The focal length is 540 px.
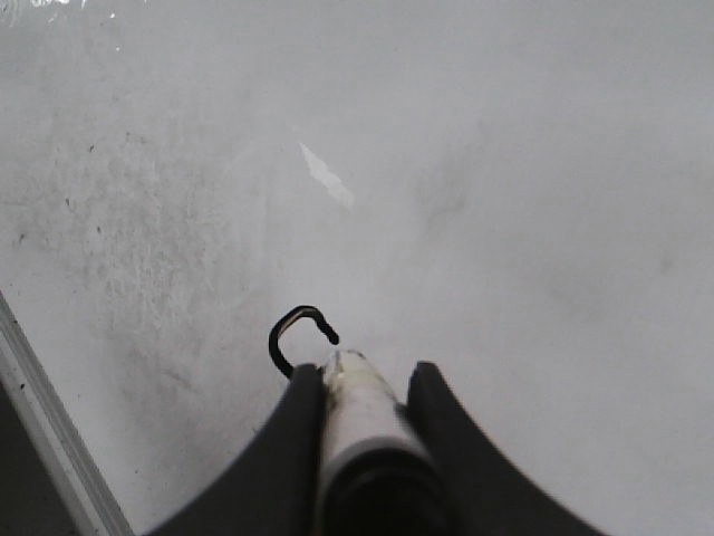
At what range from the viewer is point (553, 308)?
166mm

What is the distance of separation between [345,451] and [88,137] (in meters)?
0.231

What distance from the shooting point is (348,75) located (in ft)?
0.670

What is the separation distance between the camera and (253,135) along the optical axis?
218mm

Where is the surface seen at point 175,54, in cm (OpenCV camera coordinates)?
(-8.1, -8.8, 23.9)

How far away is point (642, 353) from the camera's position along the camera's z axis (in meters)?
0.156

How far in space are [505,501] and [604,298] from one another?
11.0cm

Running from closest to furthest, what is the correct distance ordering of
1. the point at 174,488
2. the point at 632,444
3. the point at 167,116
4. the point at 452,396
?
the point at 452,396 → the point at 632,444 → the point at 174,488 → the point at 167,116

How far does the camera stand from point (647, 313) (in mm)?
157

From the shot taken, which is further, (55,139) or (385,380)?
(55,139)

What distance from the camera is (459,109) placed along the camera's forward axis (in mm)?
186

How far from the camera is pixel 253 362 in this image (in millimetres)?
205

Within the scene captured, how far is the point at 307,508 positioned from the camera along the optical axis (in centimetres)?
6.6

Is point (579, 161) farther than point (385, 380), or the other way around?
point (579, 161)

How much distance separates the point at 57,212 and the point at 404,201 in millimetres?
170

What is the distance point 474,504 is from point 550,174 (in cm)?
12.7

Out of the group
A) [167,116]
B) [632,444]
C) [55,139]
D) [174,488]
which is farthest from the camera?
[55,139]

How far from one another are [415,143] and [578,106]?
0.053 metres

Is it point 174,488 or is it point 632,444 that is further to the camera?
point 174,488

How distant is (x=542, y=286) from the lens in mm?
168

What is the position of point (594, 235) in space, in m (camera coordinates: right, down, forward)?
(0.070, -0.006, 0.165)

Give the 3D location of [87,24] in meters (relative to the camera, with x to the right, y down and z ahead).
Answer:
(-0.131, -0.111, 0.264)

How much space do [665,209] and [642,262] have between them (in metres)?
0.017
